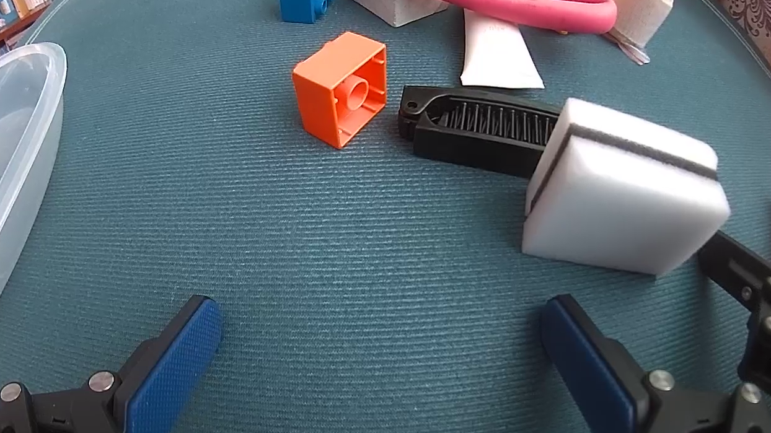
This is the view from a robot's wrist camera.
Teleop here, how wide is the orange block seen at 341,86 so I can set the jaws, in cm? 4.2 centimetres
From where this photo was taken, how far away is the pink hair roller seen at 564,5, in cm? 14.8 centimetres
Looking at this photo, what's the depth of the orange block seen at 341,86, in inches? 5.1 inches
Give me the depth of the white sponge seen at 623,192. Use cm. 8.3 centimetres
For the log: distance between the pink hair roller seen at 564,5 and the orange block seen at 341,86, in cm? 11.3 centimetres
